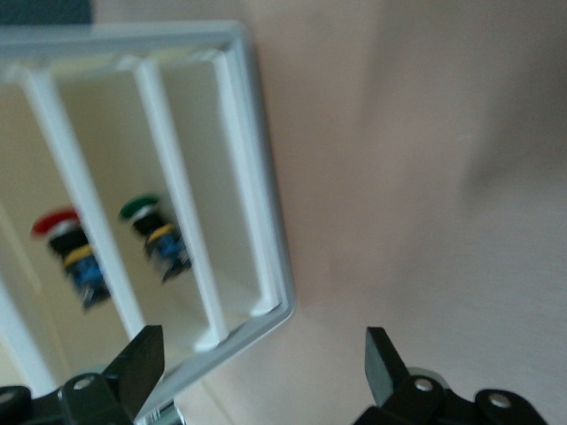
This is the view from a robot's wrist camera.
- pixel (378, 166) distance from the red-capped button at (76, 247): 10 in.
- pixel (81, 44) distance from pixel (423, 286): 10 in.
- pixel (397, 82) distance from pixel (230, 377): 23 in.
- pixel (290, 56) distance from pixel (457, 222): 7 in.
